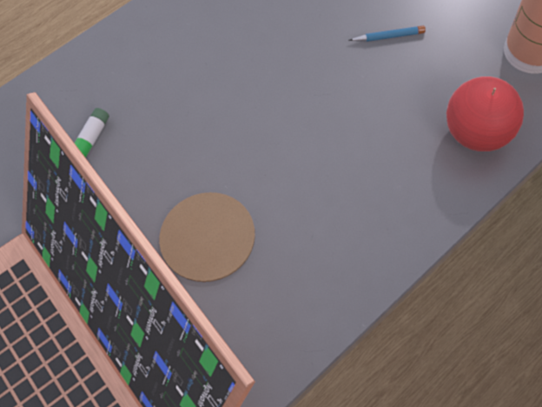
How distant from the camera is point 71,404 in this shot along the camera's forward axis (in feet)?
2.062

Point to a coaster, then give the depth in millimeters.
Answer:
(207, 236), 702 millimeters

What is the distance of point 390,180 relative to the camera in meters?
0.719

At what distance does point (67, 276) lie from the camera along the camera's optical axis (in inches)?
25.58

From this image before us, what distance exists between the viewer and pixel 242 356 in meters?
0.647

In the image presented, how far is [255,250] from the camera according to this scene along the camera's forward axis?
2.282 ft

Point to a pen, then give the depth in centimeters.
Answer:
[391,34], 79.7 centimeters

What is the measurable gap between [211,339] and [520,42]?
51.8 cm

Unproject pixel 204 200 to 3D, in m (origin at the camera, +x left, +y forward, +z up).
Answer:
(0.074, 0.721, 0.003)

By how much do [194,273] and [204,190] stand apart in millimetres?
100

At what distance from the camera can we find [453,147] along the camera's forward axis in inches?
28.79

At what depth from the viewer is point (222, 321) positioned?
2.180 ft

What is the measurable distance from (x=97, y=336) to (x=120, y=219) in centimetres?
18.1

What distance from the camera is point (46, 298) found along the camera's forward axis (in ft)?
2.222

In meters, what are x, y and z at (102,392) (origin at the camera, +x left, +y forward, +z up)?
(0.162, 0.630, -0.183)

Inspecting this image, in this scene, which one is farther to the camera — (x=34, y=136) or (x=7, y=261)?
(x=7, y=261)

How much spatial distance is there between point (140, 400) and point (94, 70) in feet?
1.372
